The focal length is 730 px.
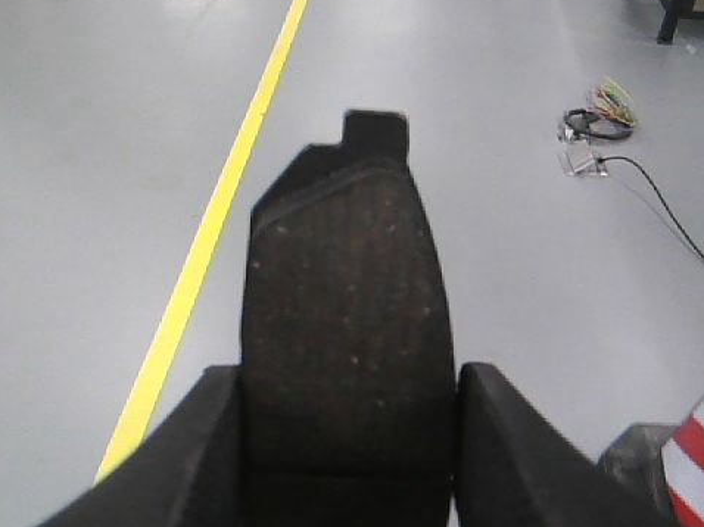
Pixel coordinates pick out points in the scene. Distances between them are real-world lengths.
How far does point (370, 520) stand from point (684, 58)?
2841 millimetres

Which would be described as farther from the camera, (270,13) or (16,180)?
(270,13)

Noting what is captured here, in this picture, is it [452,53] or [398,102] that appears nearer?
[398,102]

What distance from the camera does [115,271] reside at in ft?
5.458

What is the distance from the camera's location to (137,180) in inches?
76.42

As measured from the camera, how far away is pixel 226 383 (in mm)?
108

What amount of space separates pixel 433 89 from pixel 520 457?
2381 mm

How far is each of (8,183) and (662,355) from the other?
1.647 metres

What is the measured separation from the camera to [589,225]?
1.837 m

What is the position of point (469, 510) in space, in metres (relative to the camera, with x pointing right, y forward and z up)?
(0.018, 0.112, -0.037)

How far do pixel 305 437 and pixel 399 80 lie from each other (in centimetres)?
239.8

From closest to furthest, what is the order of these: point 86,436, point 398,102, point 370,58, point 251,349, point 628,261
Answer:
point 251,349
point 86,436
point 628,261
point 398,102
point 370,58

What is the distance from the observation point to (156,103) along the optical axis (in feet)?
7.413

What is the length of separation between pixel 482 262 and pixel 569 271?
7.89 inches

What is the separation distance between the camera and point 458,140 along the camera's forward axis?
214.0 centimetres

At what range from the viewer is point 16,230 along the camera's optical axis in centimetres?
177.4

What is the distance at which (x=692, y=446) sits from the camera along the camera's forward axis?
1124 mm

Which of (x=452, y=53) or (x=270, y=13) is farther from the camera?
(x=270, y=13)

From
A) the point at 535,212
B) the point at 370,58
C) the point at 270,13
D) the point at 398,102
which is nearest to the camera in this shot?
the point at 535,212

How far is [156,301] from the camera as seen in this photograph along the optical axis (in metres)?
1.591

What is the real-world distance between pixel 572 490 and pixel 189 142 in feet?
6.904

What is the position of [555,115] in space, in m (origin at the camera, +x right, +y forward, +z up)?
(0.636, 2.260, 0.462)

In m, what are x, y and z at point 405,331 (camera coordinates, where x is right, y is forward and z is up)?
(0.008, 0.115, -0.011)
